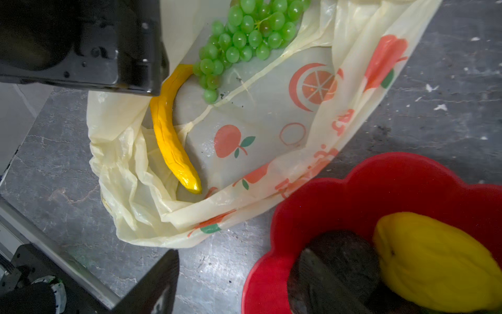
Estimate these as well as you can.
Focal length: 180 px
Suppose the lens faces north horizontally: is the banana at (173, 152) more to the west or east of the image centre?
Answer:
west
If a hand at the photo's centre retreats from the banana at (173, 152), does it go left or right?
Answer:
right
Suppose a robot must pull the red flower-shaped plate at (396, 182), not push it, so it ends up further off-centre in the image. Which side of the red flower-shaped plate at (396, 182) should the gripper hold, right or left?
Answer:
right
